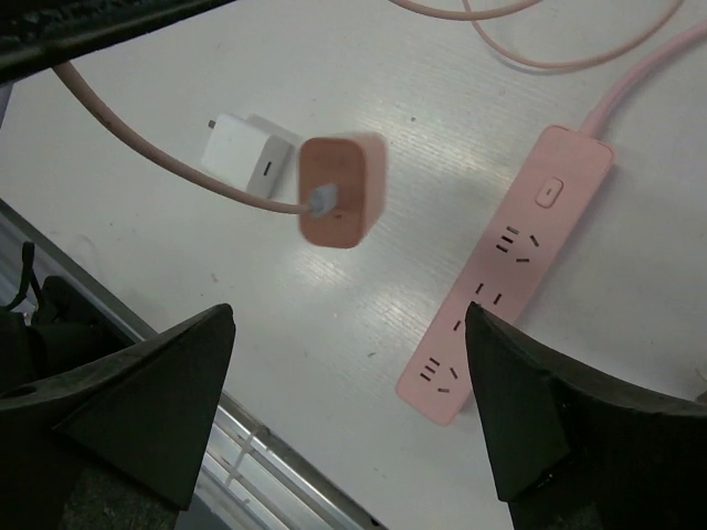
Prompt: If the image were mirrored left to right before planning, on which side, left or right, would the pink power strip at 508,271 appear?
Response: Left

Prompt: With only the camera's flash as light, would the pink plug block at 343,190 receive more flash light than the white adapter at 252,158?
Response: Yes

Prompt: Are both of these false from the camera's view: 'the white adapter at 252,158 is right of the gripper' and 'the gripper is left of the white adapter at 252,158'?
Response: Yes

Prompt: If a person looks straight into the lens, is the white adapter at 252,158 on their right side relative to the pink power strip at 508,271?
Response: Yes

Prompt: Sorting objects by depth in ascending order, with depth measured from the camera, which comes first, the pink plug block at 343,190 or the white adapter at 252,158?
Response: The pink plug block

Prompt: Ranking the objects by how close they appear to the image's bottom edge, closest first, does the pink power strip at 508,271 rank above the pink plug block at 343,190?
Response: Yes

